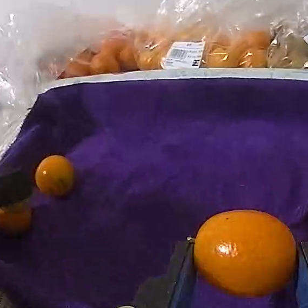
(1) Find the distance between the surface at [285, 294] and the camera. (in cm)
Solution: 14.1 cm
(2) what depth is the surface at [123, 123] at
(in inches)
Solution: 12.6 in
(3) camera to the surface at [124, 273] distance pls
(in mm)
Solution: 190 mm
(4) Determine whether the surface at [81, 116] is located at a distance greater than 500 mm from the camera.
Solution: nope
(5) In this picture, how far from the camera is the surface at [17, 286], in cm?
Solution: 16.9 cm
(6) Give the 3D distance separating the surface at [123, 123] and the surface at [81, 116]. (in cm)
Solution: 4.8 cm
